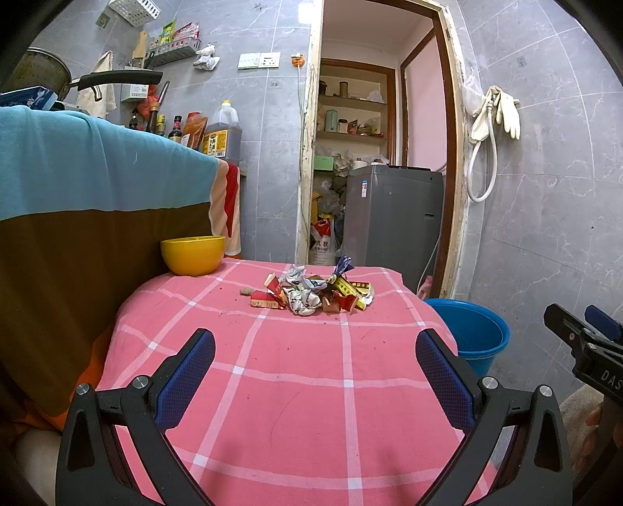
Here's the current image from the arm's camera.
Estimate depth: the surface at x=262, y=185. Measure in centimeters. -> roughly 84.1 cm
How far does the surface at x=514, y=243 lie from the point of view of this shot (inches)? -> roughly 27.1 in
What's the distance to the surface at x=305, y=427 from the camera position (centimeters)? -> roughly 15.0 cm
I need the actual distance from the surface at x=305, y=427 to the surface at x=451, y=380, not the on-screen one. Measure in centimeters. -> roughly 12.8 cm
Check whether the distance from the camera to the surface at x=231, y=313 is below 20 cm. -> no
